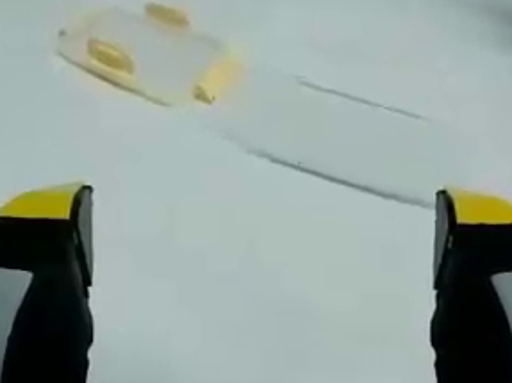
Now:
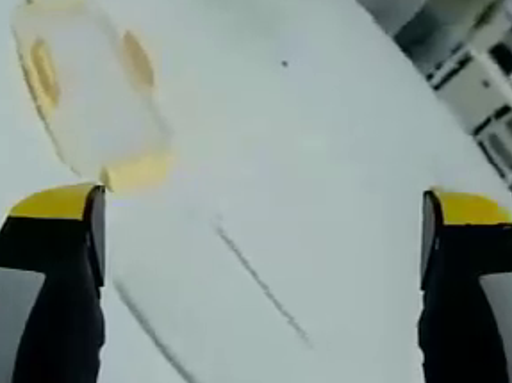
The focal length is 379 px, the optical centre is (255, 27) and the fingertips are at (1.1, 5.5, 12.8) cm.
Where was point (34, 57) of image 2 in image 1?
[95, 53]
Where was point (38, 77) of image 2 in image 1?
[105, 64]
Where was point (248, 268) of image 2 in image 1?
[342, 94]
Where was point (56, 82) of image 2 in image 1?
[124, 56]
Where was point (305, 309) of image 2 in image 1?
[408, 102]
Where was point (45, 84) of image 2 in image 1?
[115, 64]
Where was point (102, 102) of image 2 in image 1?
[160, 54]
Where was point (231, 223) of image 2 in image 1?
[308, 73]
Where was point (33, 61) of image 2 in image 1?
[94, 57]
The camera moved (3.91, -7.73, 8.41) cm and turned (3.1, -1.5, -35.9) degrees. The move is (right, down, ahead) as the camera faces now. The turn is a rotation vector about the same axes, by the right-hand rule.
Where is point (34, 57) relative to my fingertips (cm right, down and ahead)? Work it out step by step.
In image 1: (95, 53)
Lens distortion: too large to triangulate
Depth by eye ≈ 27.0 cm
Right of the camera ≈ -17.9 cm
Down from the camera ≈ 2.4 cm
From the fingertips = (right, down, depth) - fingertips = (-17.9, 2.4, 27.0) - (1.1, 5.5, 12.8) = (-19.0, -3.1, 14.2) cm
Would closing now pinch that exact spot? no
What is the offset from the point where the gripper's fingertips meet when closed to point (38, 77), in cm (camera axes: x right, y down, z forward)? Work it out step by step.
In image 1: (105, 64)
Lens distortion: too large to triangulate
Depth by eye ≈ 26.5 cm
Right of the camera ≈ -17.3 cm
Down from the camera ≈ 4.0 cm
From the fingertips = (right, down, depth) - fingertips = (-17.3, 4.0, 26.5) - (1.1, 5.5, 12.8) = (-18.4, -1.5, 13.7) cm
Would closing now pinch that exact spot? no
